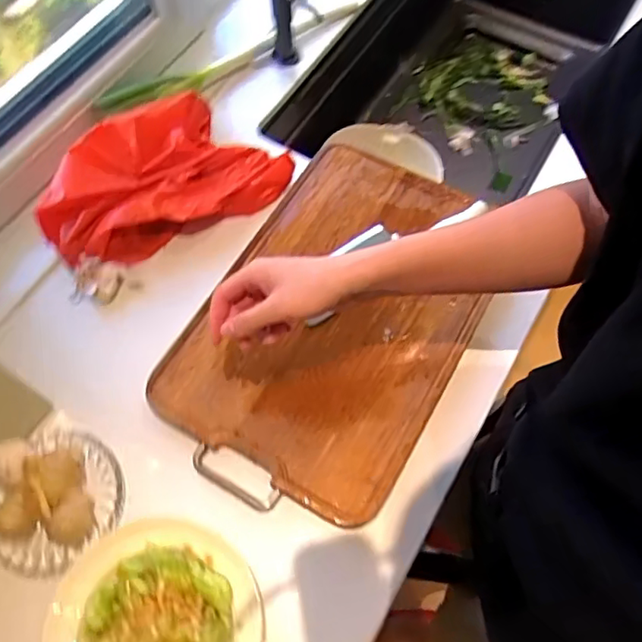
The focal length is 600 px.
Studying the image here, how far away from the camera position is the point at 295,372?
0.678 metres

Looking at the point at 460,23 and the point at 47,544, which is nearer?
the point at 47,544

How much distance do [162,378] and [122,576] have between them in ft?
0.685

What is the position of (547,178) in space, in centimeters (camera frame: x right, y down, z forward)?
(31.3, -19.6, 82.8)

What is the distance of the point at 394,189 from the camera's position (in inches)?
30.82

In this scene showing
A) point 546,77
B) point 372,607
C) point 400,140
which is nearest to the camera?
point 372,607

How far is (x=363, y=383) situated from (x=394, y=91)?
718 mm

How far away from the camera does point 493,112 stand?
1.136m

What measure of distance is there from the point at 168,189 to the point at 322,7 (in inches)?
16.15

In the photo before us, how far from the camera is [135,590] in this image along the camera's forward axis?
1.859 ft

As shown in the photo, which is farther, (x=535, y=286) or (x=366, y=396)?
(x=366, y=396)

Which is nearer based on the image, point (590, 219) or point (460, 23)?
point (590, 219)

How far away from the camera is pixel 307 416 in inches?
26.28

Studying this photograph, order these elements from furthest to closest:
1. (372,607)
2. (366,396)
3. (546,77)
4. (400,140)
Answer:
(546,77), (400,140), (366,396), (372,607)

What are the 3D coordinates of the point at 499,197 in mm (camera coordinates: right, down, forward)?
(314, -217, 1055)

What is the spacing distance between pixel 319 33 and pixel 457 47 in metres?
0.438

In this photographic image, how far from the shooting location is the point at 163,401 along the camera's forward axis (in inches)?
26.30

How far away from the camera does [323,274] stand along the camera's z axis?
528 mm

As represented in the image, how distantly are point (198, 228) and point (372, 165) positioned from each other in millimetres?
246

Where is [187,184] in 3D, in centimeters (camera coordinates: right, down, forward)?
(-16.7, -17.2, 75.1)

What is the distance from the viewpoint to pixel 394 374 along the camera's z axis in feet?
2.233

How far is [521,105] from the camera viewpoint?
1.142 metres

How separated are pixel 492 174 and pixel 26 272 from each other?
2.520ft
